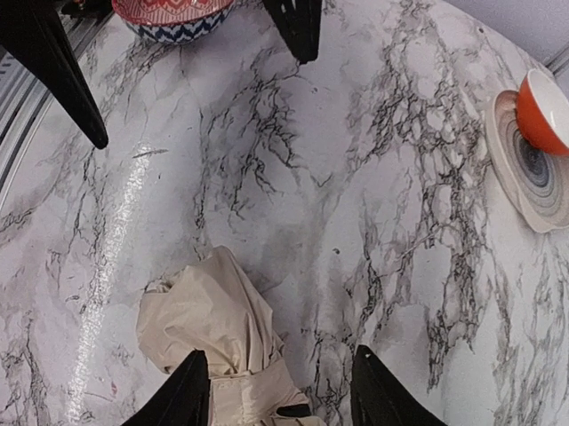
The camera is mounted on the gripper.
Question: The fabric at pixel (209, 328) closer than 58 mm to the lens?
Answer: no

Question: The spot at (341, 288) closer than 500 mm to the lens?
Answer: yes

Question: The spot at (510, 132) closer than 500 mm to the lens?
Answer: yes

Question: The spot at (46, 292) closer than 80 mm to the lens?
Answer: no

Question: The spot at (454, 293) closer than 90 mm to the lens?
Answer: no

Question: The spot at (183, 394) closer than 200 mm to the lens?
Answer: yes

